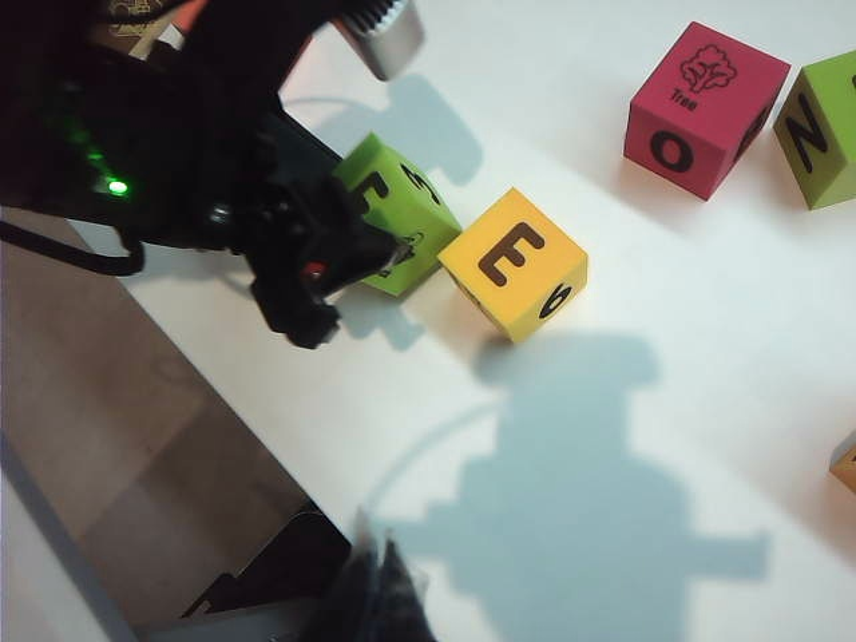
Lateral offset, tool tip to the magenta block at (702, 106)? right 4.9 inches
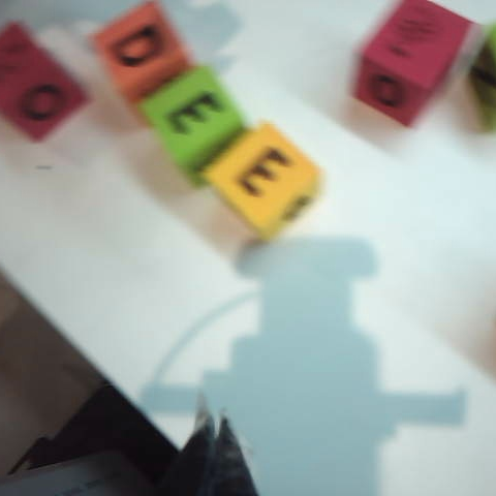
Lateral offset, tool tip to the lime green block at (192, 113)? left 1.4 inches
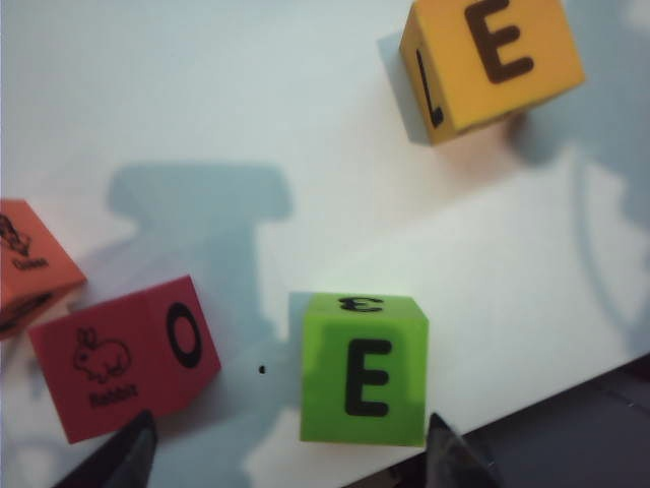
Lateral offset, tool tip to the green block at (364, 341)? right 0.8 inches
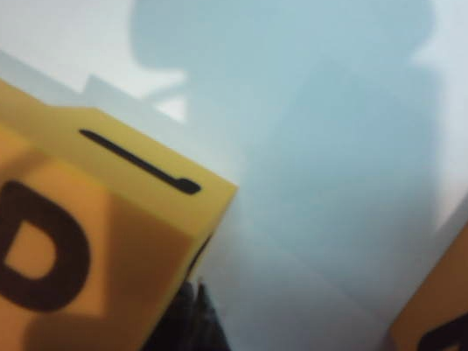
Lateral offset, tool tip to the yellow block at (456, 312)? right 2.3 inches
